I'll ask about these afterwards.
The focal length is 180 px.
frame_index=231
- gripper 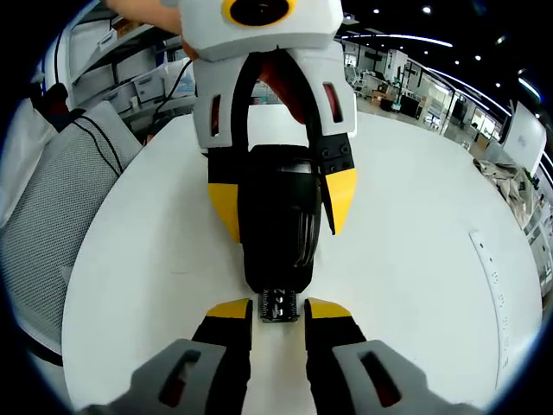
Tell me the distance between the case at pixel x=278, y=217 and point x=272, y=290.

55 mm

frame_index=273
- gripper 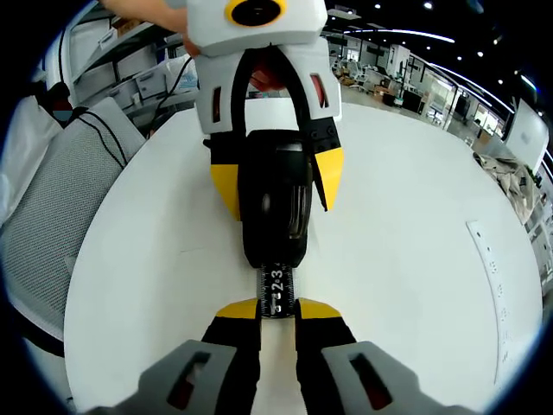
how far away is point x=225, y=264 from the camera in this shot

143 mm

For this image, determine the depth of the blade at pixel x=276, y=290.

115 mm

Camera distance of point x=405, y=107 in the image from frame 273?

3048 mm

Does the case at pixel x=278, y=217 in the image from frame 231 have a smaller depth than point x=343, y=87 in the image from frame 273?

Yes

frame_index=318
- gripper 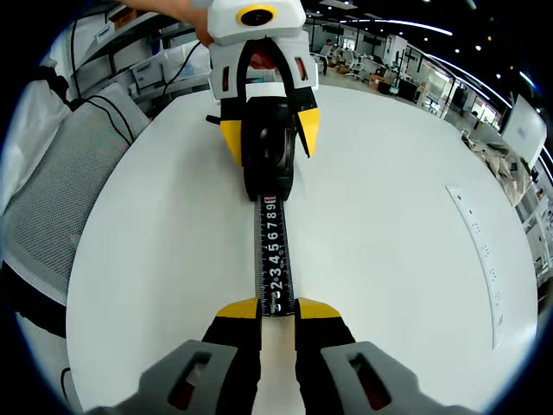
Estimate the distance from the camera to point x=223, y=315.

79 mm

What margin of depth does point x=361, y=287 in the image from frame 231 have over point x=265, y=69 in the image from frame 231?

35 mm

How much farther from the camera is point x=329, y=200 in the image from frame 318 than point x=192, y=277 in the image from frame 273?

48 mm

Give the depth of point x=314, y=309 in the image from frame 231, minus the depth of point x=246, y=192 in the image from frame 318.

-97 mm

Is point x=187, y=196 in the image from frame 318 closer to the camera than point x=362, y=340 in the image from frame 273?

No

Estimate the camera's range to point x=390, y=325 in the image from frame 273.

107 mm

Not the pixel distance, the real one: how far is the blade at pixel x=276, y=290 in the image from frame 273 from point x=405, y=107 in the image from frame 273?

4936 mm

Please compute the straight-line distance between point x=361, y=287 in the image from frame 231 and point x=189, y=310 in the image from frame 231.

140 mm

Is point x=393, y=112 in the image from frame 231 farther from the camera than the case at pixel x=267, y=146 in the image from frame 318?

Yes

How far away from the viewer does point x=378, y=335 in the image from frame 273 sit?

103 mm

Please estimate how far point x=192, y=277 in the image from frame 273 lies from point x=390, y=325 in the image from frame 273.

169 mm

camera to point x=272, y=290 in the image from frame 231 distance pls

115 mm

